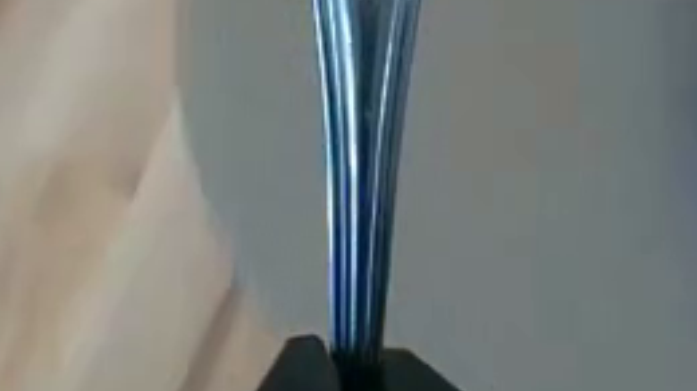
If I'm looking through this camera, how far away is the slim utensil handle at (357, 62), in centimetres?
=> Somewhere near 9.4 cm.
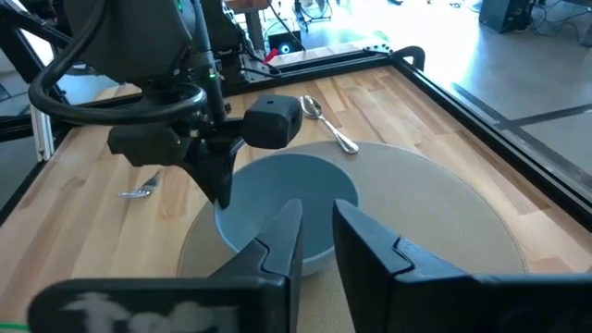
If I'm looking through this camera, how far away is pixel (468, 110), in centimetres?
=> Somewhere near 49.2 cm.
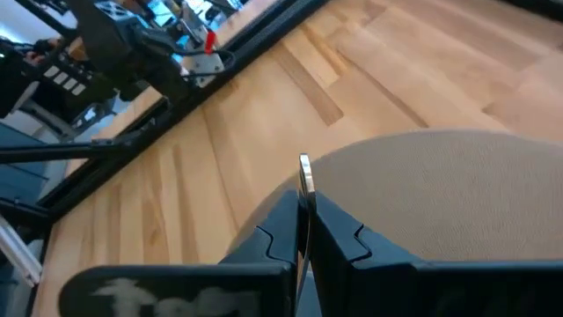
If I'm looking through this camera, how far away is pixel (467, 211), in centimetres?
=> Somewhere near 20.7 cm.
